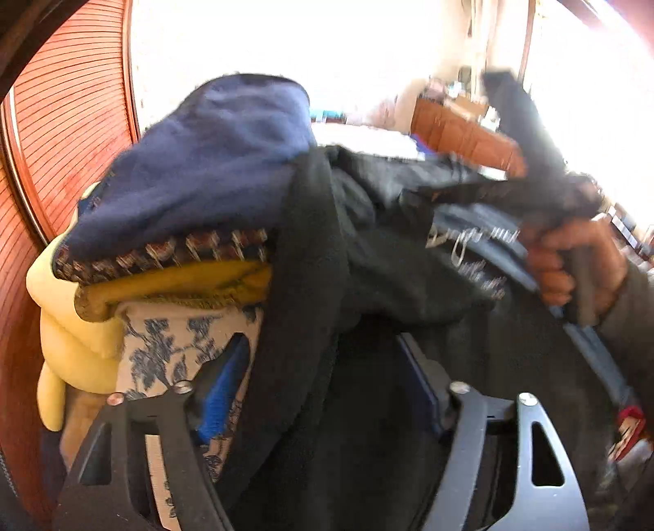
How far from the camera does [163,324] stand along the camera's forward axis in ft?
0.406

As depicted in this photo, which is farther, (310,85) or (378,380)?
(310,85)

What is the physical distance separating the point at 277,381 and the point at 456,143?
192.7 cm

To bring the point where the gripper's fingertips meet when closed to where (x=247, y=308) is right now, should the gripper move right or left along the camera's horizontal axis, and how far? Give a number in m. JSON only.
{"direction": "left", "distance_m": 0.041}

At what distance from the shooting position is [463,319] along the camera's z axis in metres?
0.139

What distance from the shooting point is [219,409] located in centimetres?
7.3

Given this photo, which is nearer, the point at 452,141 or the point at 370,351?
the point at 370,351

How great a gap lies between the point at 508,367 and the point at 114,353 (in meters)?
0.242

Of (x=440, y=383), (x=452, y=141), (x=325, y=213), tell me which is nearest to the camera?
(x=440, y=383)

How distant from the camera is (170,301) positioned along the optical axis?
0.125 meters

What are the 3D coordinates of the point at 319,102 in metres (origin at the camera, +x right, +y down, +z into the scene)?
(-0.005, -1.301, 1.593)

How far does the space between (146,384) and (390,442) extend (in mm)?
124

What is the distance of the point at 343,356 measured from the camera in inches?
4.76

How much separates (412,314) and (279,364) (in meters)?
0.075

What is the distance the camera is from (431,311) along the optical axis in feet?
0.420

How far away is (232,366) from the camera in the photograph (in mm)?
90

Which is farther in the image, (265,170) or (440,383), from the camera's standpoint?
(265,170)

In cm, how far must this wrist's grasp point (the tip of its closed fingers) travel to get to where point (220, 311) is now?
5.7

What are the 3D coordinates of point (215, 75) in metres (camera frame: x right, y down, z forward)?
(-0.739, -1.397, 1.249)

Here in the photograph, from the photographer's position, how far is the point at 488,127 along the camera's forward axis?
3.869 feet

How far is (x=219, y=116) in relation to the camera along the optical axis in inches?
6.37

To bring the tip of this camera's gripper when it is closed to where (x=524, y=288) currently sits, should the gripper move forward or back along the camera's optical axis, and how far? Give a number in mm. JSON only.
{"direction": "forward", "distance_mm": 33}

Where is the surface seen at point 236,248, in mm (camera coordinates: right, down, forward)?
(-38, -11, 110)

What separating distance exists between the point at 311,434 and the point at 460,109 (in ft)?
6.600

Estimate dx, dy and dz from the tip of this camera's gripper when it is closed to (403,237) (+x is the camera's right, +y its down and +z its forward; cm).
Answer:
(4.8, -5.6, 1.0)

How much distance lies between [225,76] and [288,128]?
0.166m

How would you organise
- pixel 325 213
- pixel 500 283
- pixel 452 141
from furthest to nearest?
pixel 452 141
pixel 500 283
pixel 325 213
